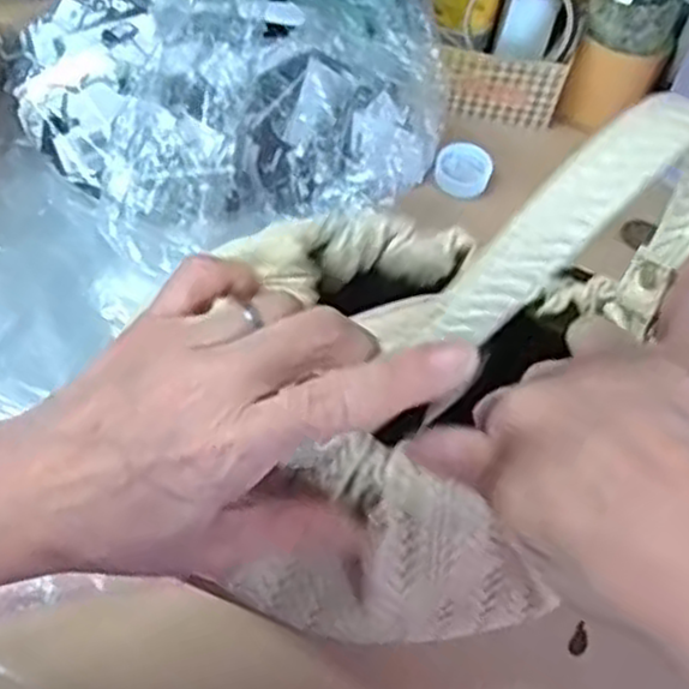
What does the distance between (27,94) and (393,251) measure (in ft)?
1.218

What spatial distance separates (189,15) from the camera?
0.589 meters

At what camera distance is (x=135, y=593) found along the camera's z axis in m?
0.457

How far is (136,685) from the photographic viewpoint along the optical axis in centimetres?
44.1

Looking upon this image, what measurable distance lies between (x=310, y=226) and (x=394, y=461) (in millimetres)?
96

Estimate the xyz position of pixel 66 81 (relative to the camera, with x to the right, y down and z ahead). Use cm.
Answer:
(-19.7, -18.7, 60.7)

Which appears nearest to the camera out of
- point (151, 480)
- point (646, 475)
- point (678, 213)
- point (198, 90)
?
point (646, 475)

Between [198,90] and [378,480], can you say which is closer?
[378,480]

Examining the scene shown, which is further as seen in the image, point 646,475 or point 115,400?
point 115,400

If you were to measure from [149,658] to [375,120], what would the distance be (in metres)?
0.387

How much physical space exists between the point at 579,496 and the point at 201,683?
0.853 ft

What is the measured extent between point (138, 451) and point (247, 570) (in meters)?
0.106

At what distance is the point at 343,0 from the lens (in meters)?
0.651

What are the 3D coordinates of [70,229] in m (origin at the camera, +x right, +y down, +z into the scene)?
(-0.184, -0.077, 0.583)

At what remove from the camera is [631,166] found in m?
0.247

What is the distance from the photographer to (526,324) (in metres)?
0.374

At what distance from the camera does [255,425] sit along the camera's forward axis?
0.886ft

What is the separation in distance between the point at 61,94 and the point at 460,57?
307mm

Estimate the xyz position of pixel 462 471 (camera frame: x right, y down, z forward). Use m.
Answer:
(0.040, 0.043, 0.312)

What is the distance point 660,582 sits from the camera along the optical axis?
0.789ft

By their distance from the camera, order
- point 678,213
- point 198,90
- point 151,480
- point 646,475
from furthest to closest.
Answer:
point 198,90 → point 678,213 → point 151,480 → point 646,475

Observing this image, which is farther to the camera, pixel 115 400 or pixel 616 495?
pixel 115 400

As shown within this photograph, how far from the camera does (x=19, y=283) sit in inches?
21.72
